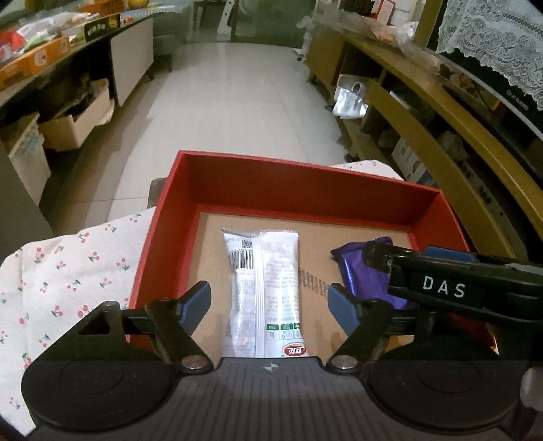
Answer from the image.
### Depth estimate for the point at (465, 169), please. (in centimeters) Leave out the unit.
37.6

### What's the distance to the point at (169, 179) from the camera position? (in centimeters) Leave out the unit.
18.7

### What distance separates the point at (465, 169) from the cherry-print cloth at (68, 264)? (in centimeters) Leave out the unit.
62.4

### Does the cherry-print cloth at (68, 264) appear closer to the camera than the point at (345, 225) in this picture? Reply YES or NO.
YES

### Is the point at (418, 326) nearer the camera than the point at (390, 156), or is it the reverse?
point at (418, 326)

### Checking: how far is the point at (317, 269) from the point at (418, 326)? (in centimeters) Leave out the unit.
16.8

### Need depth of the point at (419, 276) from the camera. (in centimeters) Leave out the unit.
10.9

